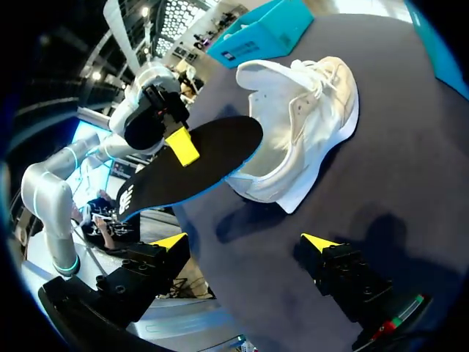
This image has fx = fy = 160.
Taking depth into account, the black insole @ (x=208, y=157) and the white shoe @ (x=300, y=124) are 10.2 cm apart.
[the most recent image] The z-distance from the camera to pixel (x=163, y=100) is 16.5 cm.
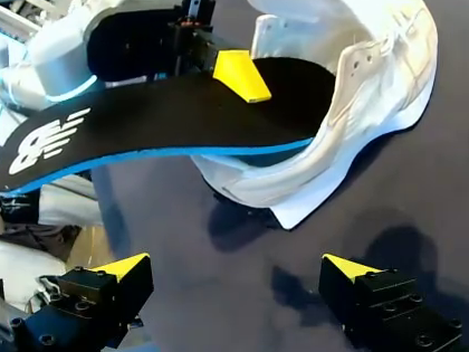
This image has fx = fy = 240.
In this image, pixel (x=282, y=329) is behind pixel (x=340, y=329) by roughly 2.8 cm.
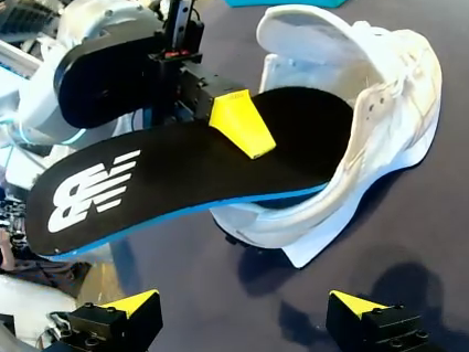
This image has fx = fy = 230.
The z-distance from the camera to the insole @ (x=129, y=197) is 9.6 cm.
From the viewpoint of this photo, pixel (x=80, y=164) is 10.4 cm away.
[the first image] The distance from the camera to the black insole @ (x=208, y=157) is 15.5 cm.
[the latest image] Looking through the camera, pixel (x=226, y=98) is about 12.5 cm away.
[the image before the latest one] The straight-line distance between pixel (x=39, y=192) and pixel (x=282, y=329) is 146.0 cm.
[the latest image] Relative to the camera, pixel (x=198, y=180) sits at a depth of 11.0 cm.
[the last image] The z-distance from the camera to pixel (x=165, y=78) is 14.8 cm.
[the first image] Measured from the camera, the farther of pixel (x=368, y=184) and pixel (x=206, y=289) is pixel (x=206, y=289).
